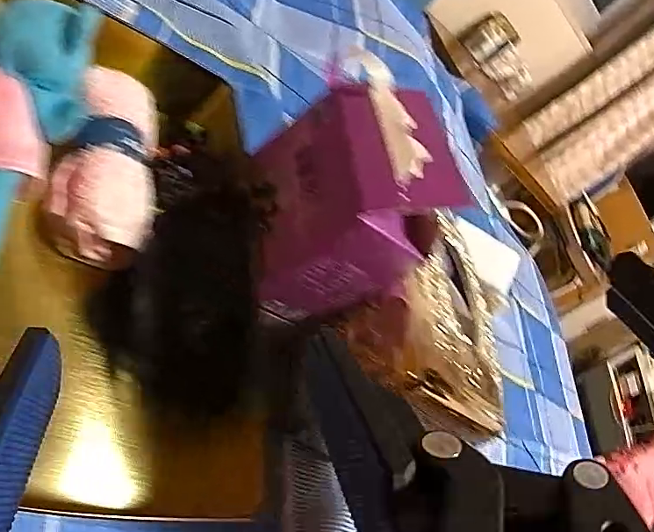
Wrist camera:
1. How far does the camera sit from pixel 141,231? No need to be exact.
About 25 cm.
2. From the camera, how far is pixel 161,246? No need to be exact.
26 cm or so.
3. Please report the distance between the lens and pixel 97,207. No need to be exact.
It's about 23 cm away.
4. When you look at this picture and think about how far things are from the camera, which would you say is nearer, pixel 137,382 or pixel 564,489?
Pixel 564,489 is in front.
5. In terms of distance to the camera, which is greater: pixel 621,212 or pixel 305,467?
Pixel 621,212 lies farther out.
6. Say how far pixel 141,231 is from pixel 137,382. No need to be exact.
About 7 cm, straight-line.
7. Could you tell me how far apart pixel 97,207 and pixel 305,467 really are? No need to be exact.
I'd say 19 cm.
